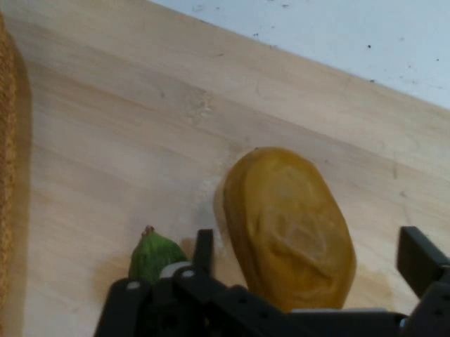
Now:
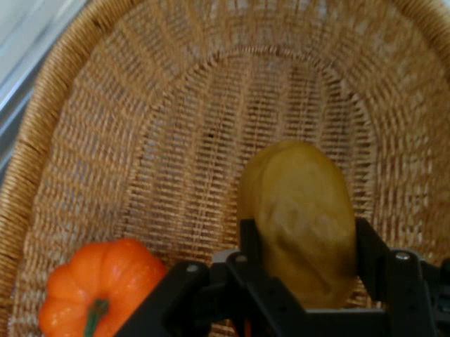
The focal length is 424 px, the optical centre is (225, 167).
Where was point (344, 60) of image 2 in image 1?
out of view
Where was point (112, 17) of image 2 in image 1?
out of view
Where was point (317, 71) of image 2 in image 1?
out of view
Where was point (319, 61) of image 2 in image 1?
out of view
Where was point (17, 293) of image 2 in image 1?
out of view
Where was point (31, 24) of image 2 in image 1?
out of view
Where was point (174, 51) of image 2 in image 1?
out of view
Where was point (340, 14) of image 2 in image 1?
out of view
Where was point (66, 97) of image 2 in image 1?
out of view
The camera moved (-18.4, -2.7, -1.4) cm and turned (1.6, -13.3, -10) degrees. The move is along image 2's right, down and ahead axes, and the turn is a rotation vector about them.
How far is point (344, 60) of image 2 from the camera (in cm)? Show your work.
Same point in image 1: out of view, so can't triangulate
Depth by eye: about 30.9 cm
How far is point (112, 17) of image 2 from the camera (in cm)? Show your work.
Same point in image 1: out of view, so can't triangulate
Depth by eye: about 30.6 cm
